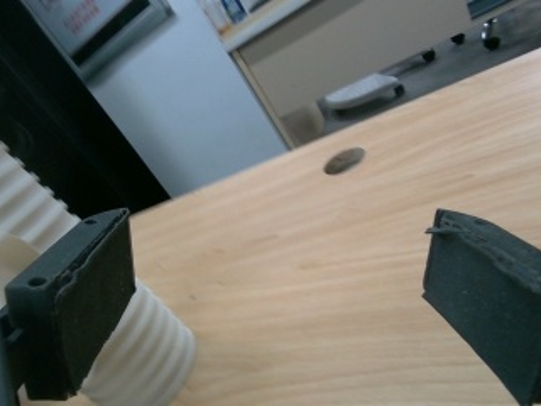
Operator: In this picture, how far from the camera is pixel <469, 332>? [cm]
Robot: Roughly 8 centimetres.
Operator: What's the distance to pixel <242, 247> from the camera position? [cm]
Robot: Somewhere near 39 centimetres.
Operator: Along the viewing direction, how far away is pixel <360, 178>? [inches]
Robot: It's about 15 inches away.
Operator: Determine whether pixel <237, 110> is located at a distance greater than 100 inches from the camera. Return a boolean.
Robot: false
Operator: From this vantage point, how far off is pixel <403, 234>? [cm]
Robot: 28 centimetres, roughly.
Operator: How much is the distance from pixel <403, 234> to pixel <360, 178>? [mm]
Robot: ~103 millimetres
